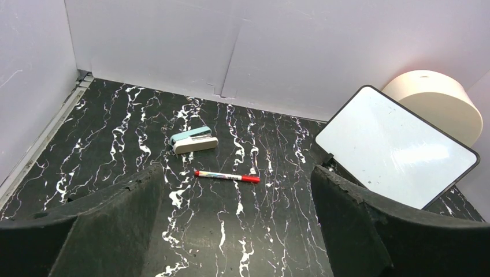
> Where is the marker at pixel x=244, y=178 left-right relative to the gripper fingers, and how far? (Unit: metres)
About 0.010 metres to the right.
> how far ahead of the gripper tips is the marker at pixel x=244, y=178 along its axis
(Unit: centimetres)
20.5 centimetres along the approach axis.
